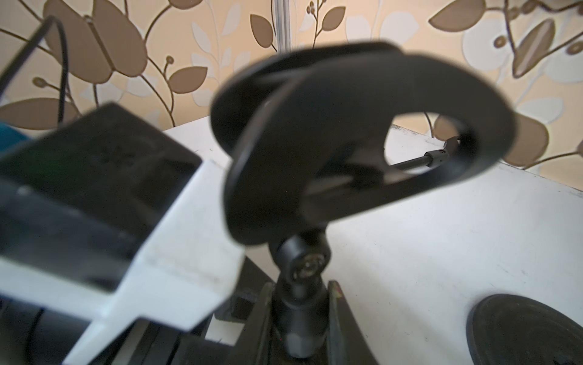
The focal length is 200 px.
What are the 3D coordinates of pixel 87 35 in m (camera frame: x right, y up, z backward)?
(-0.415, 0.265, -0.404)

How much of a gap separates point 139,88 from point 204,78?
6.32 inches

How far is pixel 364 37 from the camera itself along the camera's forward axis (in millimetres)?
496

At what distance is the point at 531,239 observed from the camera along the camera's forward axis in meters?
0.267

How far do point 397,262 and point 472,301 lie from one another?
0.076 m

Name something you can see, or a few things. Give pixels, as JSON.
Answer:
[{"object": "clip", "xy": [331, 136]}]

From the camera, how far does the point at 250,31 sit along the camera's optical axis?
603mm

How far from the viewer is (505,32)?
0.337m

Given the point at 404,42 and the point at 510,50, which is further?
the point at 404,42

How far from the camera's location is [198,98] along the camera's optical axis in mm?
590

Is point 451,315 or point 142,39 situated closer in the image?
point 451,315

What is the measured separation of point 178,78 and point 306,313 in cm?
62.8

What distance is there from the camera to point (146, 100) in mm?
512

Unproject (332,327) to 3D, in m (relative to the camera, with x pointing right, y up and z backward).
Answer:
(0.012, -0.045, -0.066)

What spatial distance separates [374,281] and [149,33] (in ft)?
2.082

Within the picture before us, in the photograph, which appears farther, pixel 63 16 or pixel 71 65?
pixel 71 65

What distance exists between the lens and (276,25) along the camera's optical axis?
25.29 inches

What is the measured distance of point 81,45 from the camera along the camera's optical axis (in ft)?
1.327
